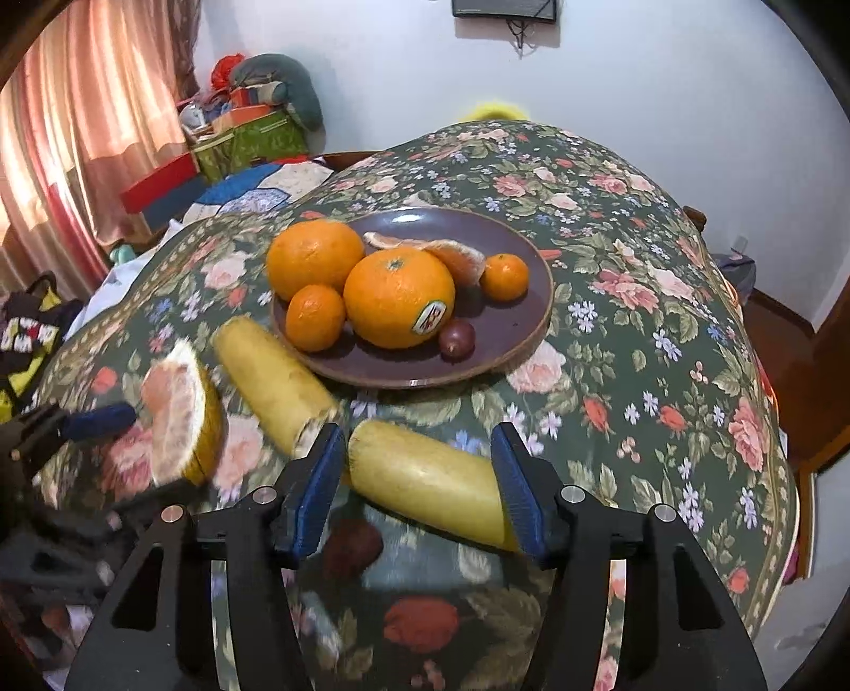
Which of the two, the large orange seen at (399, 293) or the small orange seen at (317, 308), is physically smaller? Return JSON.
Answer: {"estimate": "small orange"}
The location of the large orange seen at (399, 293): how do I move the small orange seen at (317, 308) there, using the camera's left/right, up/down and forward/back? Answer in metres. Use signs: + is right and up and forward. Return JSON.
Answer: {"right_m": 0.043, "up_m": 0.006, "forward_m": -0.004}
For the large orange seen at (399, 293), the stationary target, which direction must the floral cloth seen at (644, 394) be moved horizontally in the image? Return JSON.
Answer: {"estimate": "left"}
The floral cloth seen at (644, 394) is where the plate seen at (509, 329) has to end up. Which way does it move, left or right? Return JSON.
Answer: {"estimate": "right"}
